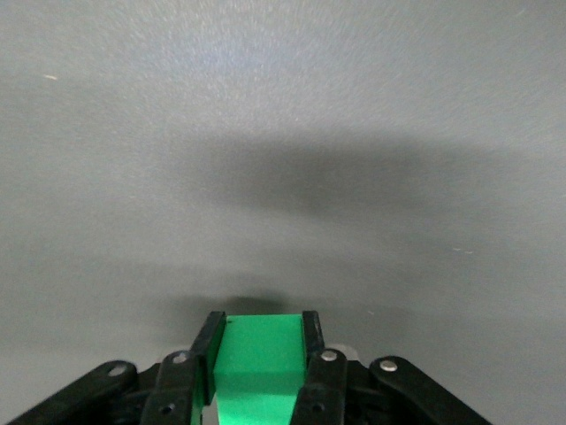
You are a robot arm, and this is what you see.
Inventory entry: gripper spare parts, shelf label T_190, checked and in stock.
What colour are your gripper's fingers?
Black
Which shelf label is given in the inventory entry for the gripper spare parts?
T_190
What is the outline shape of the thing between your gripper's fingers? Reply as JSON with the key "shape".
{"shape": "roughly square"}
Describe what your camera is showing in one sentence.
A gripper with black fingers has a green block between them, above a plain grey surface with soft shadows and a few small pale specks.
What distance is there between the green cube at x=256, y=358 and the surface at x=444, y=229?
10.1 cm
